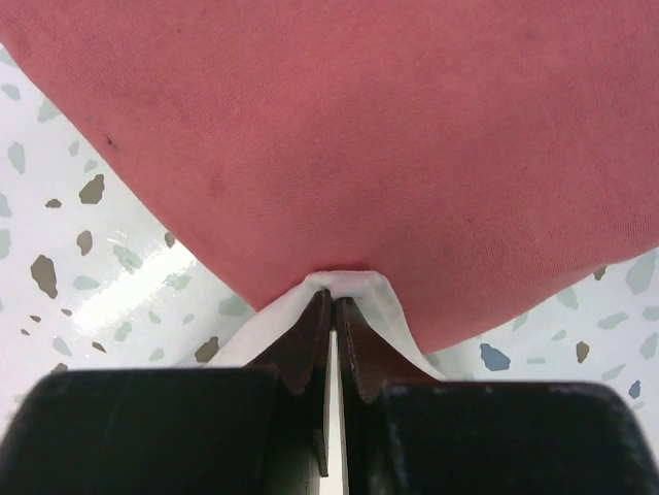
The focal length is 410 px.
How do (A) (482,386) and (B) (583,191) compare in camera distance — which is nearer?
(A) (482,386)

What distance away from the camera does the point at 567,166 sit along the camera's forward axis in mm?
123

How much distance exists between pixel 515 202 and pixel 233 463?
0.393 ft

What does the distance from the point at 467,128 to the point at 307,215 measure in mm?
57

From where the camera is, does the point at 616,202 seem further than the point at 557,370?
No

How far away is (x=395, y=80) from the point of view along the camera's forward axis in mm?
121

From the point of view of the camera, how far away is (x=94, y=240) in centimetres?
21.9

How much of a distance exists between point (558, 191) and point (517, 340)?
126 millimetres

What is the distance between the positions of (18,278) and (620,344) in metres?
0.341

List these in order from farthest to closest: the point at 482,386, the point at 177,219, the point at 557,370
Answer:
the point at 557,370 → the point at 177,219 → the point at 482,386

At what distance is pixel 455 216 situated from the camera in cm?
13.0

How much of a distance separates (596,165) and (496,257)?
4.0cm

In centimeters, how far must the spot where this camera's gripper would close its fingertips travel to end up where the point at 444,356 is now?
10.8

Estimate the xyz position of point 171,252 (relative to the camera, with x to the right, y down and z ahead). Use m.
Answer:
(-0.091, -0.001, 0.220)

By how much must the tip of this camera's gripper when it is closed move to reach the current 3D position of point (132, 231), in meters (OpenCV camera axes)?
(-0.110, -0.030, 0.068)

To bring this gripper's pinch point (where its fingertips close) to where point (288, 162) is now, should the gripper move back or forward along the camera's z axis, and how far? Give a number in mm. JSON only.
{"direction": "back", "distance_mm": 21}

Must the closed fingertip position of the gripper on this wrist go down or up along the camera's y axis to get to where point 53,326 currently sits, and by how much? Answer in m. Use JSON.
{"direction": "down", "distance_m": 0.024}

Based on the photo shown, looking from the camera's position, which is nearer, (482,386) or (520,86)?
(482,386)

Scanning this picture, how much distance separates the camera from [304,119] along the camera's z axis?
0.125m

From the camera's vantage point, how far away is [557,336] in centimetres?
22.5

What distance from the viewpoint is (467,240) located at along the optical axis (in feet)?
0.434

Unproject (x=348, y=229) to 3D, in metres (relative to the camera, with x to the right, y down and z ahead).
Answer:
(0.004, -0.008, 0.135)

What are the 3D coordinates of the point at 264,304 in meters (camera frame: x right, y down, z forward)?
(-0.029, 0.020, 0.157)

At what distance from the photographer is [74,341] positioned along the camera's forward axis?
9.18 inches

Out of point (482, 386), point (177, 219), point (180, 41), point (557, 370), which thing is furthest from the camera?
point (557, 370)

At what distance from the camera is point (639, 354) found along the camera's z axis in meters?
0.226
